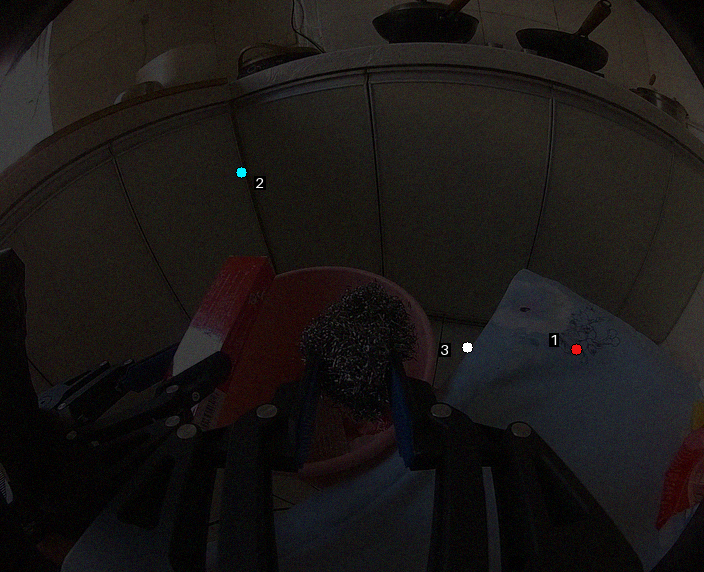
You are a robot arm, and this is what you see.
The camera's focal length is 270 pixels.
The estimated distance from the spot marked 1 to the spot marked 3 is 24 inches.
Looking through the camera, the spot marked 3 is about 29 inches away.
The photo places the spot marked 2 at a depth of 26 inches.
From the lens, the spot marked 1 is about 7 inches away.
